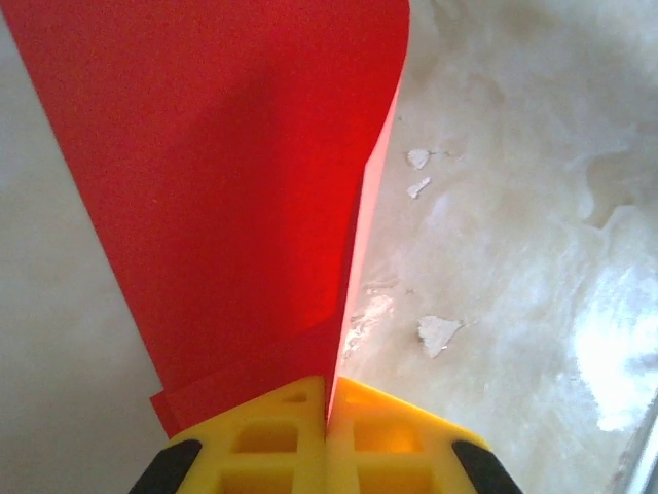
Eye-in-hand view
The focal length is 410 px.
Prompt: the depth at the paper at (226, 185)? (in cm) Round it. Leave out the unit.
Response: 10

Prompt: If you measured straight from pixel (553, 199) to pixel (515, 245) with a ruler, what would you get? (in cm) Round it. Leave out the unit.
Response: 3

Prompt: Let me know the depth of pixel (238, 36). (in cm) Round it. Leave out the unit.
Response: 11

Prompt: Check the photo: how much farther is pixel (515, 245) than pixel (137, 399)? (in cm) Round it. Leave out the unit.
Response: 5

Prompt: From where the camera stands, is pixel (156, 141) or pixel (553, 199) closer?
Response: pixel (156, 141)

Prompt: Camera distance of pixel (428, 156)? (in cm) Round it. Leave out the unit.
Response: 14

